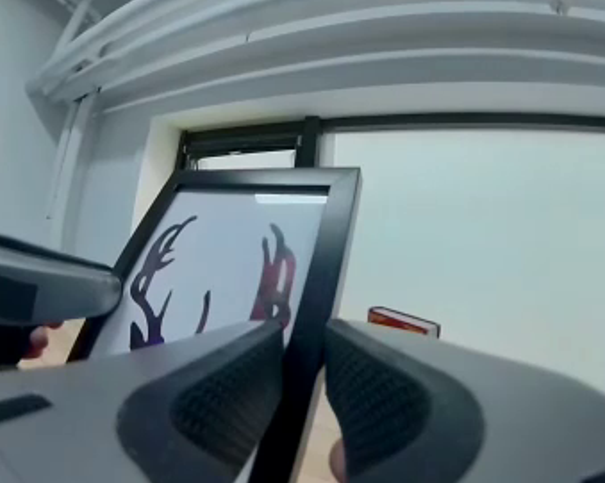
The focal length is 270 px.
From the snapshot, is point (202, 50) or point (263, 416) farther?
point (202, 50)

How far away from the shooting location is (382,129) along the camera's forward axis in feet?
3.995

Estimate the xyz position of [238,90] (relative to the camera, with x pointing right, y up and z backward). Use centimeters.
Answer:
(-31.8, 72.8, -114.7)

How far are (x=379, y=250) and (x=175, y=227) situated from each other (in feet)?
3.865

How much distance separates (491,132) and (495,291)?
0.738m

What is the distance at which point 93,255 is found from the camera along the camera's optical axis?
150.2 cm

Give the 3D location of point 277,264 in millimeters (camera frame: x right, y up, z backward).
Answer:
(-12, -12, -136)

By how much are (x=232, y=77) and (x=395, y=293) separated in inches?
51.69

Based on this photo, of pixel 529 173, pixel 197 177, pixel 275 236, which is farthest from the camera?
pixel 529 173

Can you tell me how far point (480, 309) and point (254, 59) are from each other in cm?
158.6

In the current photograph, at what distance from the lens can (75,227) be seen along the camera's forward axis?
5.317ft

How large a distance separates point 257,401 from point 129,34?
1602 mm

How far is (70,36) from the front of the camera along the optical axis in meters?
1.129

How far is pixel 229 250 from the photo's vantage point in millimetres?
145

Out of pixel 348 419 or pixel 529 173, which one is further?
pixel 529 173

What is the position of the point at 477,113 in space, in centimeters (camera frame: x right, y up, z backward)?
(82.6, 56.8, -102.5)

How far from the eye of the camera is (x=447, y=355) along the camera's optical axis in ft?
0.252

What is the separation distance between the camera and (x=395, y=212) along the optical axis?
122.5 centimetres

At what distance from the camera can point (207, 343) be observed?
0.289ft

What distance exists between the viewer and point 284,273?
133mm

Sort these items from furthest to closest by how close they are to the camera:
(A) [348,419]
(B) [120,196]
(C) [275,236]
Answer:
1. (B) [120,196]
2. (C) [275,236]
3. (A) [348,419]

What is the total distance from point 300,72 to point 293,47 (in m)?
0.142
